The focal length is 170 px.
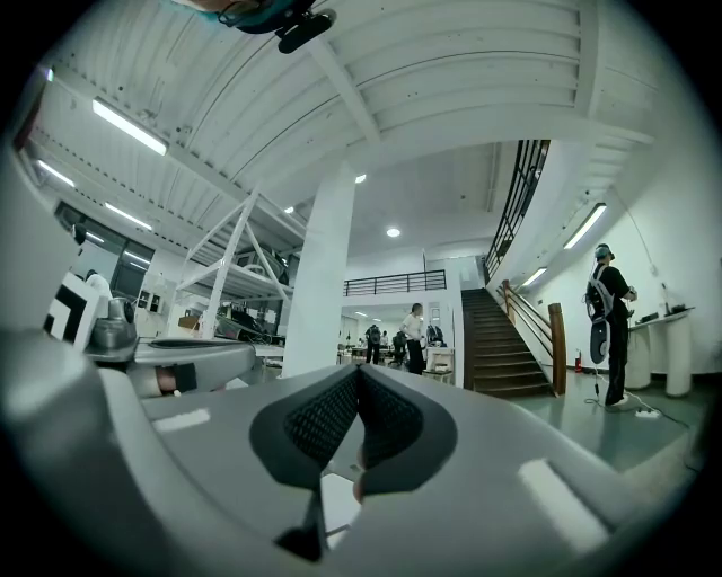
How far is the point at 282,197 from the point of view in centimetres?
188.8

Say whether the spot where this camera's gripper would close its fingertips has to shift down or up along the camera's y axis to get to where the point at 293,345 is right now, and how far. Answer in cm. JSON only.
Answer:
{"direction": "down", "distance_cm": 29.9}

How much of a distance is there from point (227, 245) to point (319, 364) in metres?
1.407

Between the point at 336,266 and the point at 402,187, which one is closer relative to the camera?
the point at 336,266

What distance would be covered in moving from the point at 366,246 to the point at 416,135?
6436 millimetres

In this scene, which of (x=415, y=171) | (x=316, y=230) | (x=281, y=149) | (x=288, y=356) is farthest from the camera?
(x=415, y=171)

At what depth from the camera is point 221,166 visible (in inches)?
59.04

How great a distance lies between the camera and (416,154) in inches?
47.99

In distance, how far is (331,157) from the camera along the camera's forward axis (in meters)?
1.477

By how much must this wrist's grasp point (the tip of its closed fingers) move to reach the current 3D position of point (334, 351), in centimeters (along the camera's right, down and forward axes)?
(-16.3, 36.8, 90.5)

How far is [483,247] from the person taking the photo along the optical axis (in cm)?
561.0

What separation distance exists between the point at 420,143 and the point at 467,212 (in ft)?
18.536

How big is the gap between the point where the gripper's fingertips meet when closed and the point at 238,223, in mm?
988

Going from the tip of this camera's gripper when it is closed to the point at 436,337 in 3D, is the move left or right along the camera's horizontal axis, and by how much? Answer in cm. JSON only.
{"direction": "right", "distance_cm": 130.2}

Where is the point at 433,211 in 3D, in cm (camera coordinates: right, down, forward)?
(255.0, -255.5, 555.9)

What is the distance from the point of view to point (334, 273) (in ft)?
3.648

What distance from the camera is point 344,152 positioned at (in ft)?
4.650

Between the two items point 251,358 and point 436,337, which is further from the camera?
point 436,337

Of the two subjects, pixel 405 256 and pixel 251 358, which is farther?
pixel 405 256

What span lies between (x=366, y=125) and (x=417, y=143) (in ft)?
1.453

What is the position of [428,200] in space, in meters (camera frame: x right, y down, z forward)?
(2.170, -2.729, 5.089)

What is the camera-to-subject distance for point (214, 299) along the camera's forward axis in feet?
2.081

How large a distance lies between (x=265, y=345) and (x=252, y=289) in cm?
44.1

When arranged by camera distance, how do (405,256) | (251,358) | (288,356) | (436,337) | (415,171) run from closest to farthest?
(251,358)
(288,356)
(436,337)
(415,171)
(405,256)

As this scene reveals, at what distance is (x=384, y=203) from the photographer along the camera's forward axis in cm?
537.1

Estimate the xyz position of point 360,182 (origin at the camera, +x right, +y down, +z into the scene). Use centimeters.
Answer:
(-4.2, -296.0, 457.8)

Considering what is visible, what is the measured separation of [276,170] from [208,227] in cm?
235.7
